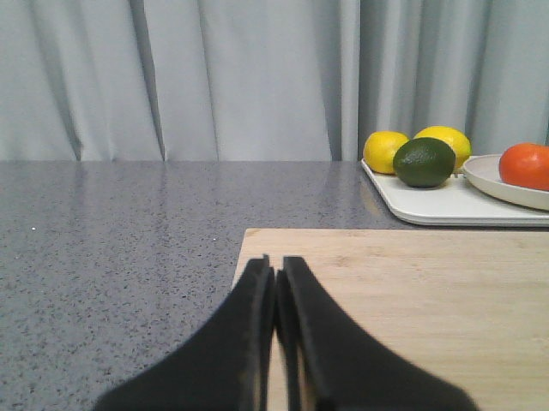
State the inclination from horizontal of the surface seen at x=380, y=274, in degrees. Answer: 1°
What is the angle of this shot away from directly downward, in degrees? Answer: 70°
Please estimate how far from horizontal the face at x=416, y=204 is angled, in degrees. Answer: 0°
